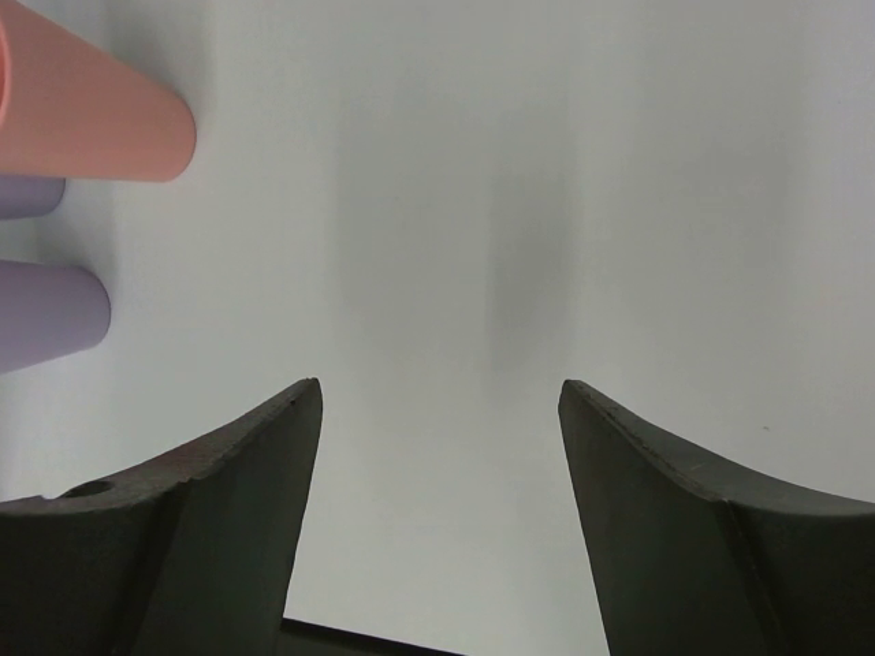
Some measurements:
[request] If a waterline drawn on the image rose steadily from its bottom edge, which of the salmon-pink cup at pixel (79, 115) or the lavender plastic tumbler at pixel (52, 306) would it reach last? Answer in JSON.
[reply] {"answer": "the salmon-pink cup"}
[request] Pushing it toward the image centre, which direction does the lavender plastic tumbler go: right or left? Answer in JSON.
[reply] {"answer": "right"}
[request] If I nudge the lavender plastic tumbler horizontally to decrease its separation from the gripper, does it move left or right? Answer in JSON.
[reply] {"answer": "right"}
[request] After a quarter turn to the left, which edge would the salmon-pink cup be closer to, the top or bottom? Answer in JSON.
[reply] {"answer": "bottom"}
[request] Cropping away the half of the image without the salmon-pink cup, which half would be kept, right or left? Answer in JSON.
[reply] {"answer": "left"}
